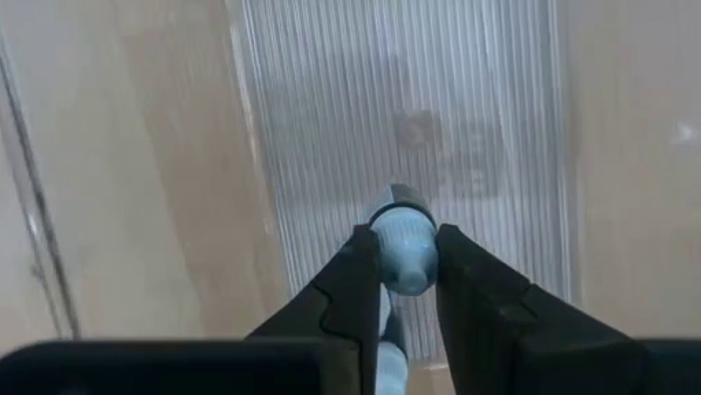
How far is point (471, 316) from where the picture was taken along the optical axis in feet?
0.250

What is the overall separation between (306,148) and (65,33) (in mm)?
103

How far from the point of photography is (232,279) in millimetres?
192

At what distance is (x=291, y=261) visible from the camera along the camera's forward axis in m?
0.189

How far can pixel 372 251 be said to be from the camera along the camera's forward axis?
0.091 meters

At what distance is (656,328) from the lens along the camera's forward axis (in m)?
0.186

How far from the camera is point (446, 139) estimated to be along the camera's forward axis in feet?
0.573

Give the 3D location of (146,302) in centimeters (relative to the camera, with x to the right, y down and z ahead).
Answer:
(-8.8, 4.5, 19.6)

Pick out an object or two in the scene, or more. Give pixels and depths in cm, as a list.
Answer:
- tiny pale-blue food coloring bottle (402, 242): 9.9 cm

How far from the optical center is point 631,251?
179 mm

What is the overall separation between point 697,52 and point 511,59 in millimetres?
70

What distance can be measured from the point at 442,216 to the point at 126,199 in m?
0.130

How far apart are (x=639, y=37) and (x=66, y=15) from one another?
0.720 feet

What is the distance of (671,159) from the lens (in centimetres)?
16.9

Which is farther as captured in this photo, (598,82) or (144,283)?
(144,283)

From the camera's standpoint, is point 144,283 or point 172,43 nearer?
point 172,43

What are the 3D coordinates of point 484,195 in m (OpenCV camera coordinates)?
(0.055, -0.001, 0.179)
